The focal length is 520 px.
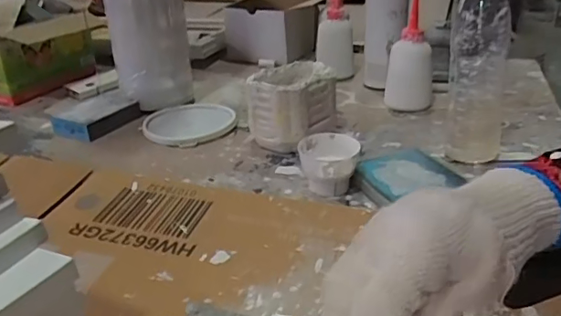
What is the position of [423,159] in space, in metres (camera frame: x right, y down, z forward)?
(0.158, 0.002, 0.575)

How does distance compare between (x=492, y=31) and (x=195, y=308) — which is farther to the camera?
(x=492, y=31)

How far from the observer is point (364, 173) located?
21.65 inches

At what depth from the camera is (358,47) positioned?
1010mm

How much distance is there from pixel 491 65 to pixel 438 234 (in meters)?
0.424

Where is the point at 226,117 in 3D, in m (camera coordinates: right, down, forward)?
(-0.076, -0.057, 0.729)

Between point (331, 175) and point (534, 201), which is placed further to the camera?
point (331, 175)

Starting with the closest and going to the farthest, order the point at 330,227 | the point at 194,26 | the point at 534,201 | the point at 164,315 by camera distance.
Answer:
the point at 534,201 → the point at 164,315 → the point at 330,227 → the point at 194,26

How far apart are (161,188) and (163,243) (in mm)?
86

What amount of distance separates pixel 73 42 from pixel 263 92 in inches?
16.86

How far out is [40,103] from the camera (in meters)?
0.797

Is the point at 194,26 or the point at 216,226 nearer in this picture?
the point at 216,226

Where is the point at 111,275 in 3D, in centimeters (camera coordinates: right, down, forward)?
(-13.6, 9.5, 42.0)

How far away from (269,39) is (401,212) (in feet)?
2.330

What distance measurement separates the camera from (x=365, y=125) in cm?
70.3

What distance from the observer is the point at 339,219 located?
0.475 metres

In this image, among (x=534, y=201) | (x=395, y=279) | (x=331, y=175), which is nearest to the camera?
(x=395, y=279)

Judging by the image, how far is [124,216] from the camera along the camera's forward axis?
0.490 m

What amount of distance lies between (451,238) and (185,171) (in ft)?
1.321

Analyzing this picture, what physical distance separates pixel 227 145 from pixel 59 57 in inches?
15.05

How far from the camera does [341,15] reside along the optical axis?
2.726ft

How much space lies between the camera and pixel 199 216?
0.484 metres

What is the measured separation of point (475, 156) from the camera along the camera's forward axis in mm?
572
